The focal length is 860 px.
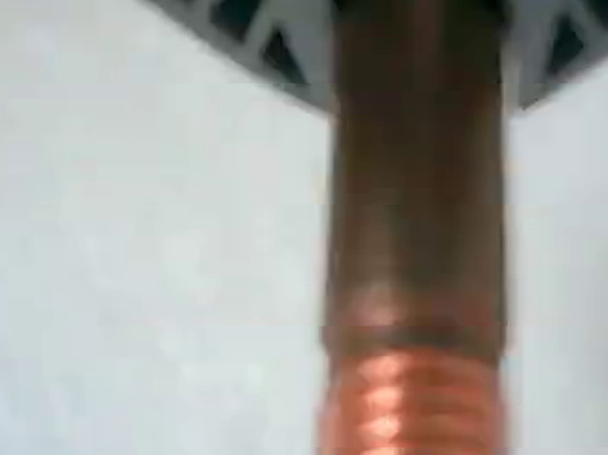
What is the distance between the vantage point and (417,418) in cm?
7.2

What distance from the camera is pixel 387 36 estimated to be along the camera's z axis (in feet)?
0.258

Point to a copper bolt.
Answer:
(413, 435)

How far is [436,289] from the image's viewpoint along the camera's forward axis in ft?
0.242

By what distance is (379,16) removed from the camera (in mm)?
80
